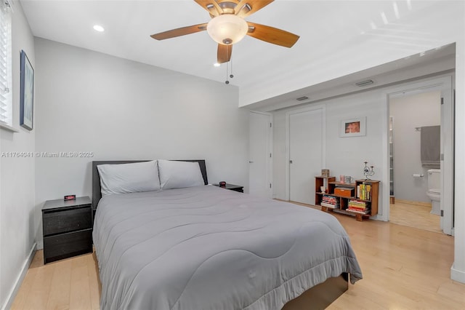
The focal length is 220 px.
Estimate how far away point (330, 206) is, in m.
4.029
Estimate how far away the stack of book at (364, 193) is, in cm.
355.2
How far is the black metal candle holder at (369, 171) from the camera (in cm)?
375.2
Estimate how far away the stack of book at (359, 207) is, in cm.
362.5
